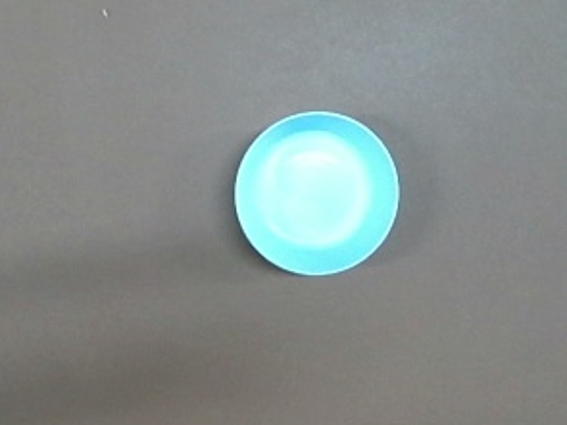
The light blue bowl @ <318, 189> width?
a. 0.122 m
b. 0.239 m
a. 0.122 m
